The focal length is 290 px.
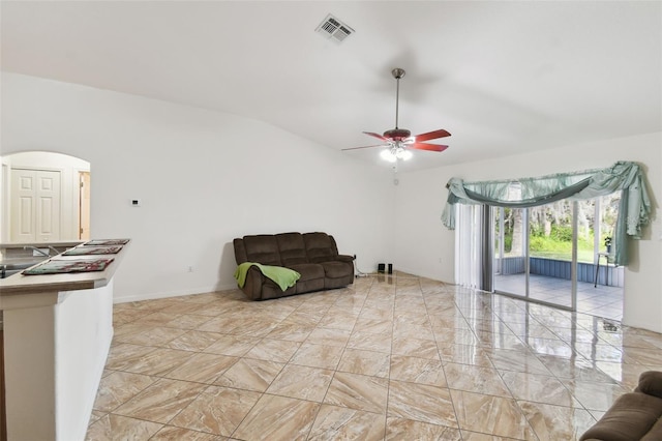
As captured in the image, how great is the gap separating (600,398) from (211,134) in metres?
5.71

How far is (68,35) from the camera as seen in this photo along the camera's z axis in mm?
2938

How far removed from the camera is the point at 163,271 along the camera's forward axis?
466 centimetres

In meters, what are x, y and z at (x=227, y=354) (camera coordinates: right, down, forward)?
(-1.01, 1.30, 2.84)

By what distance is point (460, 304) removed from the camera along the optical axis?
462 cm

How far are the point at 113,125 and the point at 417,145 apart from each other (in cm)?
430

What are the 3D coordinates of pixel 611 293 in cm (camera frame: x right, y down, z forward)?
(494, 128, 515)

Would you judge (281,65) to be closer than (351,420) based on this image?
No

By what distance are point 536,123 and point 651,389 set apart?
11.0 feet

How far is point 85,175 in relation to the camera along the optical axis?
557 cm

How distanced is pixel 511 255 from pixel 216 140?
19.2 ft

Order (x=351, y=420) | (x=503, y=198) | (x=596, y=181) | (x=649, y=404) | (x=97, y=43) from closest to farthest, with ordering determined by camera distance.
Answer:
(x=649, y=404)
(x=351, y=420)
(x=97, y=43)
(x=596, y=181)
(x=503, y=198)

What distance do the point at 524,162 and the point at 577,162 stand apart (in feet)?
2.36

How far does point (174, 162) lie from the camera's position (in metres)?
4.71

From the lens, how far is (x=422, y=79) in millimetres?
3293

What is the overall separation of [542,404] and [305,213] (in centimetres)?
476

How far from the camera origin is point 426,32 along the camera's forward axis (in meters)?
2.58

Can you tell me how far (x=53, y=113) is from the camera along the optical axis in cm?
391

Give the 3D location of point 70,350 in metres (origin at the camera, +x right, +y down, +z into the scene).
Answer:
(-1.35, 0.67, 1.52)

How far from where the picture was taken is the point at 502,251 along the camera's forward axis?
5.61 metres

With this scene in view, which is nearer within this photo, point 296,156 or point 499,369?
point 499,369

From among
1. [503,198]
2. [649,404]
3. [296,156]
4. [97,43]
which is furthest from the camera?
[296,156]

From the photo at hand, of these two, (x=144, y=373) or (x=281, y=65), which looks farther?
(x=281, y=65)
